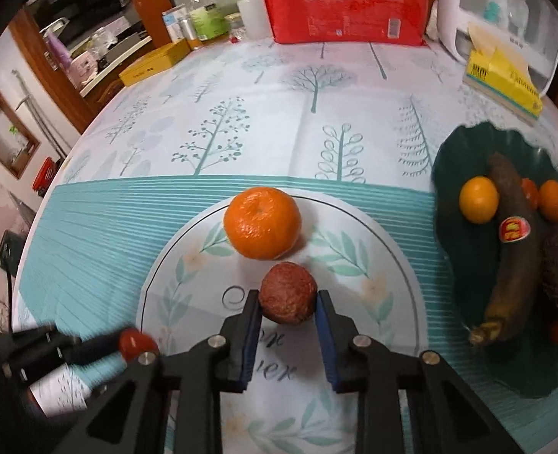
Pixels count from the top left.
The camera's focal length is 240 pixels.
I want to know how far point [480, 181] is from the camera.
4.4 inches
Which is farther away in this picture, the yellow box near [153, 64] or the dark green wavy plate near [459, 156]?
the yellow box
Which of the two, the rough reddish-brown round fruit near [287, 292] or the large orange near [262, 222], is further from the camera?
the large orange
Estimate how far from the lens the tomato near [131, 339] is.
4.2 inches
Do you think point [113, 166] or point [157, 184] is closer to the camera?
point [157, 184]
